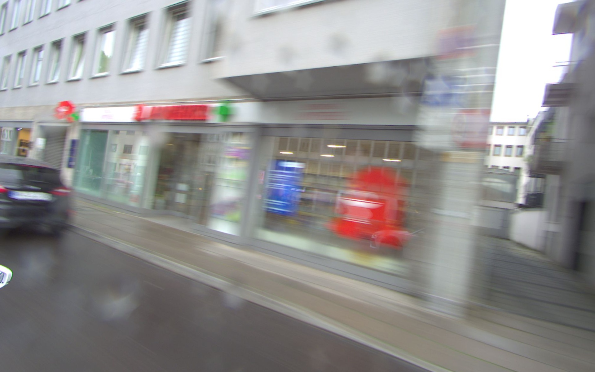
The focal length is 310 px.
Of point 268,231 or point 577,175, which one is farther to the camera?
point 577,175

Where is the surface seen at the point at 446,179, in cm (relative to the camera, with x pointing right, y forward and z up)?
(244, 505, 23)

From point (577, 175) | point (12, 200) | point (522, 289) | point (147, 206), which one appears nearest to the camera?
point (12, 200)

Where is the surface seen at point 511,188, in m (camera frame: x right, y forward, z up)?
(17.24, 24.78, 0.44)

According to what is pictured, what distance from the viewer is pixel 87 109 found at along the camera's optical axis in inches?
456

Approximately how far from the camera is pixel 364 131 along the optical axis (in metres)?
5.86

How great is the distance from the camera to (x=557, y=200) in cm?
1396

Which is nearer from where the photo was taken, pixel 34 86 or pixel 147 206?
pixel 147 206

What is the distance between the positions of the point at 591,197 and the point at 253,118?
9930 millimetres

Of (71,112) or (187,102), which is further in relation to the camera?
(71,112)

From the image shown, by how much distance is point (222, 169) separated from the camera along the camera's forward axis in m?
7.60

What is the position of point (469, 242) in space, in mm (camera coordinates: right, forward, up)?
(2695, 4817, -737)

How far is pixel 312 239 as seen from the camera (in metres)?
6.56

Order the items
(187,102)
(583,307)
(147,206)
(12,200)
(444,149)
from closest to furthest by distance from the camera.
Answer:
(444,149)
(12,200)
(583,307)
(187,102)
(147,206)

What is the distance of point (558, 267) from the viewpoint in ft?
37.2

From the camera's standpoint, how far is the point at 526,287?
7212 millimetres

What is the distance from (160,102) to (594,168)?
517 inches

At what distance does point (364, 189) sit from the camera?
5.79m

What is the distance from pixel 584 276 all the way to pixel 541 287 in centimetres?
272

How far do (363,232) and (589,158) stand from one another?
9063 millimetres

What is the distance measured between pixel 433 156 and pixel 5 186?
742 centimetres

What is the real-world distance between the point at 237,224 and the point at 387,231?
3.30m

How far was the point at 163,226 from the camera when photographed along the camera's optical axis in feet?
28.3
